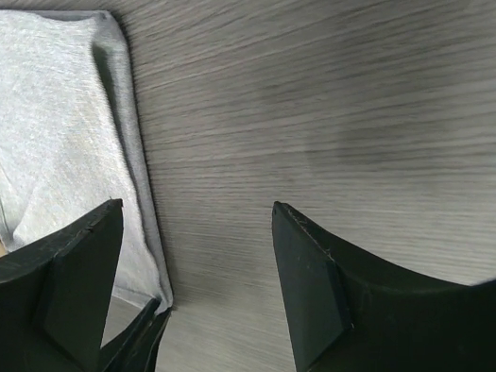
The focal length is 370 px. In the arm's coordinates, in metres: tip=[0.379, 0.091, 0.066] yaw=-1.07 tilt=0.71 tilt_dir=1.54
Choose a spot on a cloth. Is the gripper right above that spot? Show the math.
Cloth: pixel (41, 83)
Where the gripper would land: (258, 157)
Gap right in the image ≈ -0.178 m
Gap up in the image ≈ 0.003 m
Image right, in the arm's axes = (cos(yaw), sin(yaw)) = (cos(-1.07), sin(-1.07)) = (0.480, -0.877)
Image up, in the arm's axes = (-sin(yaw), cos(yaw)) = (0.877, 0.480)
Move = gap right · image right + gap up · image up = -0.178 · (0.480, -0.877) + 0.003 · (0.877, 0.480) = (-0.083, 0.158) m
Goal = tip + move = (0.379, 0.091) + (-0.083, 0.158) = (0.296, 0.249) m
Distance to move = √((-0.083)² + 0.158²) = 0.178 m
Lined up (within 0.02 m)? 0.178 ≥ 0.02, so no
